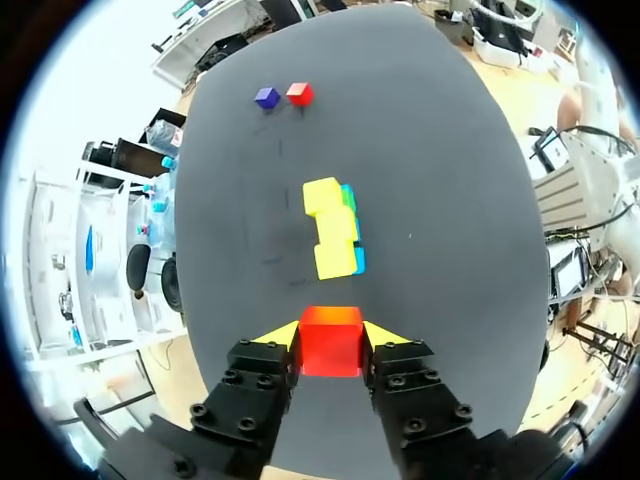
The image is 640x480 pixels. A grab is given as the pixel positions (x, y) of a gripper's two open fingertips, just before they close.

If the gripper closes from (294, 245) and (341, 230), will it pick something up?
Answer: No

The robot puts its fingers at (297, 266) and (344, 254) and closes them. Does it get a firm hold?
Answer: No

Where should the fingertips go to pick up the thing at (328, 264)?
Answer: [[317, 234], [367, 221]]

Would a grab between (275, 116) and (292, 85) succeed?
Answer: No

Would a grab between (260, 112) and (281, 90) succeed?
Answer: Yes

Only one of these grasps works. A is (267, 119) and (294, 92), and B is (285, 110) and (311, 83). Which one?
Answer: B

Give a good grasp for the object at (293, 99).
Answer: [[299, 111], [310, 84]]

